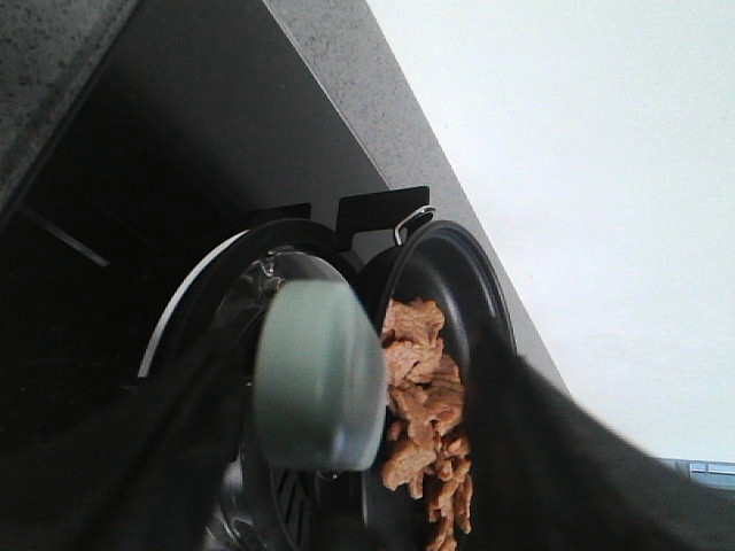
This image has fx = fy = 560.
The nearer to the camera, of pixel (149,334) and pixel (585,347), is pixel (149,334).
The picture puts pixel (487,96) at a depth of 42.4 centimeters.
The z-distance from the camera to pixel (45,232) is 17.3 centimeters.
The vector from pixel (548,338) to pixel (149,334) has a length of 65.4 centimeters.
